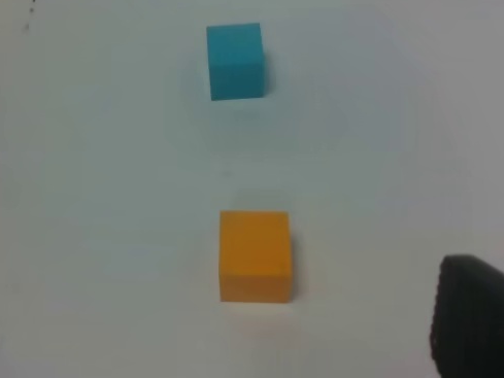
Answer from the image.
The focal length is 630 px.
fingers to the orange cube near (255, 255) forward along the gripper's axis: 0.194 metres.
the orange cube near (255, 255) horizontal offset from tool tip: Right: 0.045 metres.
